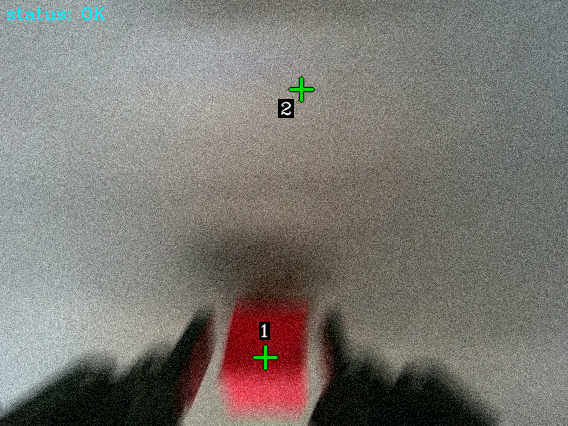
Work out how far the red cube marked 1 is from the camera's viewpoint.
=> The scene depth at the red cube marked 1 is 13.4 centimetres.
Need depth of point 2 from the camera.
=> The camera is separated from point 2 by 9.7 centimetres.
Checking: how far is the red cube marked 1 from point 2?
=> The distance from the red cube marked 1 to point 2 is 9.9 centimetres.
